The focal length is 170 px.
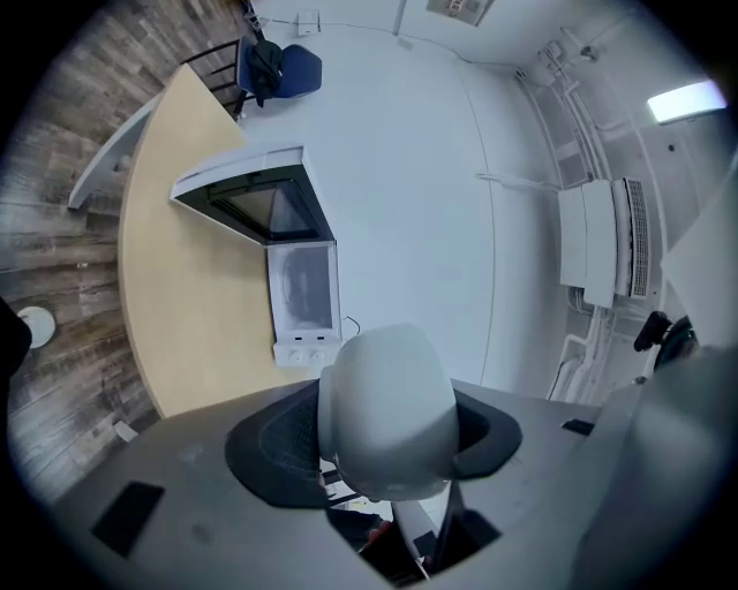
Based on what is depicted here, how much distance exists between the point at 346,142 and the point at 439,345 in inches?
60.77

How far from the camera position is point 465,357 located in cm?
126.3

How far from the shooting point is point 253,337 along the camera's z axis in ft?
1.375

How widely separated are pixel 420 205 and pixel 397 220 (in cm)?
19.1

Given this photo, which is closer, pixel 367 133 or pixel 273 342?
pixel 273 342

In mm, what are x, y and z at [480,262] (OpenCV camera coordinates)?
(795, -231, 1149)

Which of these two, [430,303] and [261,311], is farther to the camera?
[430,303]

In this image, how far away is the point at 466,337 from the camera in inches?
48.48

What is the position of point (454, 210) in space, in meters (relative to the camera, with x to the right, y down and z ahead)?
(0.570, -0.574, 1.064)

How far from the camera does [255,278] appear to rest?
44.9cm

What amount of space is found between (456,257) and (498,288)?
48.4cm

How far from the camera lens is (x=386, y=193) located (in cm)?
99.3

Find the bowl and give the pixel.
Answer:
(386, 409)

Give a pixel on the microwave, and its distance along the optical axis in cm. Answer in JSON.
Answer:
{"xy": [303, 288], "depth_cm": 53.4}

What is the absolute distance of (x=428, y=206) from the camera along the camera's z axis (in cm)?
103.9

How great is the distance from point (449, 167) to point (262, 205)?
50.32 inches

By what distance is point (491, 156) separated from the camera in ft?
3.348

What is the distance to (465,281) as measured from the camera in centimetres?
115.6
